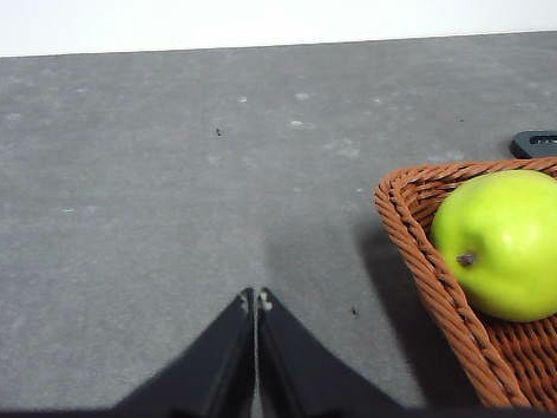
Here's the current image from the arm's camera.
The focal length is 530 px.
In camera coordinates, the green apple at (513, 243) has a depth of 245 millimeters.
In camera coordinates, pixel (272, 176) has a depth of 442 millimeters.
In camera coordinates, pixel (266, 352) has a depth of 107 millimeters.
